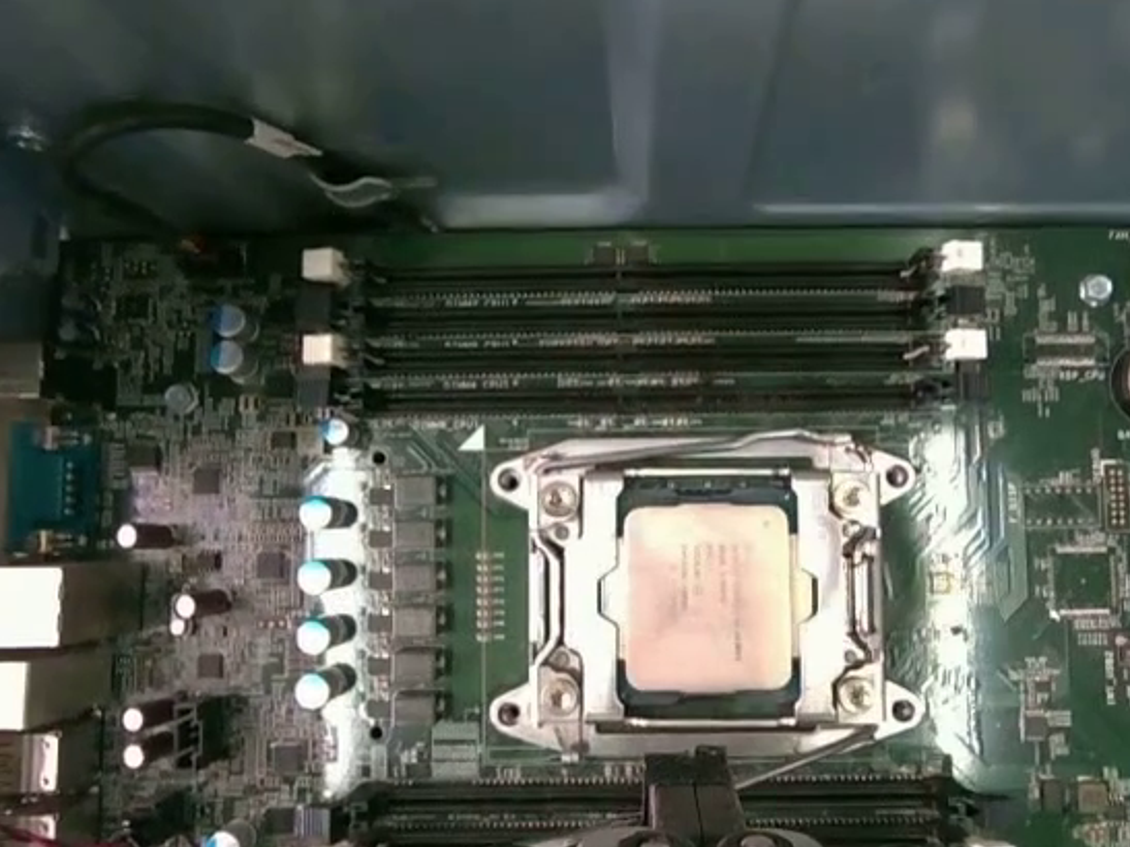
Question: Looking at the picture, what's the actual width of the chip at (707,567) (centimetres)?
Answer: ~4.1 centimetres

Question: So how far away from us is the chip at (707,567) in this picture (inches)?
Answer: ~7.5 inches

